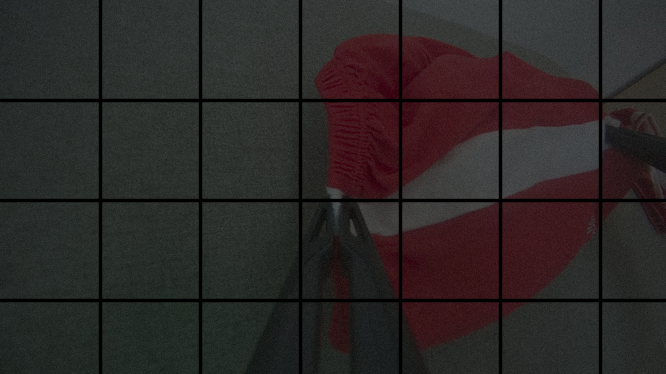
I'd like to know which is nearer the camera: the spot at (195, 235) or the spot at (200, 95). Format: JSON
{"answer": "spot at (195, 235)"}
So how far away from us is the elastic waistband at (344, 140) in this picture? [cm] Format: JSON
{"answer_cm": 11.1}
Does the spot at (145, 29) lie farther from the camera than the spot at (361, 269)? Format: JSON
{"answer": true}
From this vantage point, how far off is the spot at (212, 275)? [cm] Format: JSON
{"answer_cm": 10.6}
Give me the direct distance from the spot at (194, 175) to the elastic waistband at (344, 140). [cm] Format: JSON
{"answer_cm": 7.3}
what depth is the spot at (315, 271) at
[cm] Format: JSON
{"answer_cm": 7.1}
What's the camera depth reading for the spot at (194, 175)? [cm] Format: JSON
{"answer_cm": 11.9}
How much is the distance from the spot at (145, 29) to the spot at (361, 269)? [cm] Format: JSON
{"answer_cm": 19.0}
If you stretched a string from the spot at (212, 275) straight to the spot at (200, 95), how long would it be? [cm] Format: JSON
{"answer_cm": 9.8}
